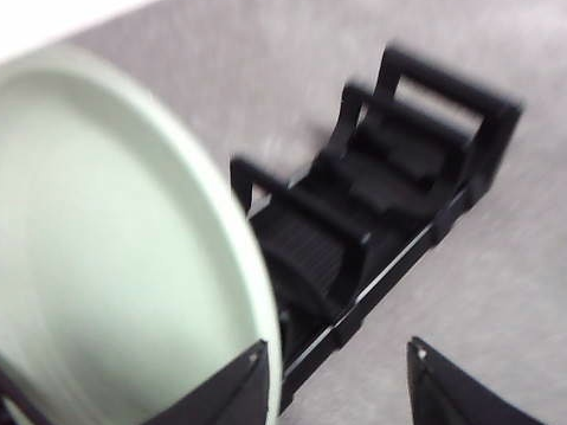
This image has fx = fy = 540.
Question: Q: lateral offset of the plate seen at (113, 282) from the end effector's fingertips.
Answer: 10 cm to the left.

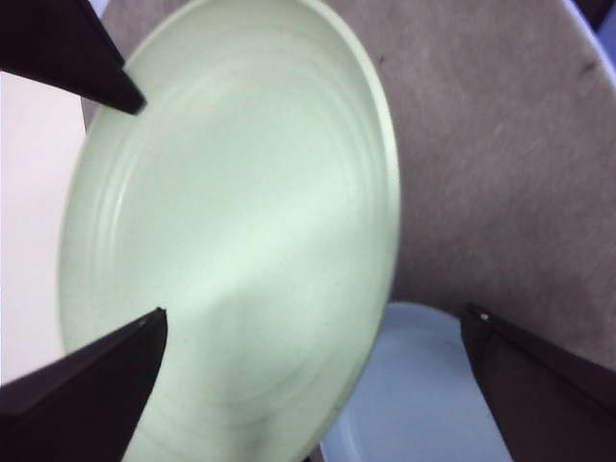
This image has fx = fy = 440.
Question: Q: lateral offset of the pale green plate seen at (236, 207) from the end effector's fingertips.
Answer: 3 cm to the left.

